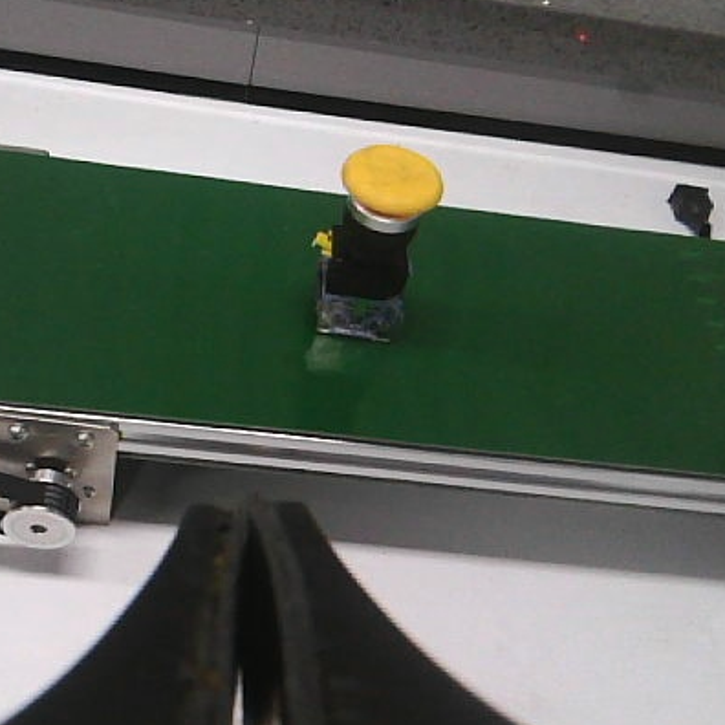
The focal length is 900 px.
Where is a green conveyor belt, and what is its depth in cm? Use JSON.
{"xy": [6, 277], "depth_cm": 37.2}
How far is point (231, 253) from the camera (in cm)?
39.8
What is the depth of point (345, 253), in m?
0.345
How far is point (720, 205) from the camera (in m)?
0.594
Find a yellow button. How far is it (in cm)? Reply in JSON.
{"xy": [387, 178], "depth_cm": 32.7}
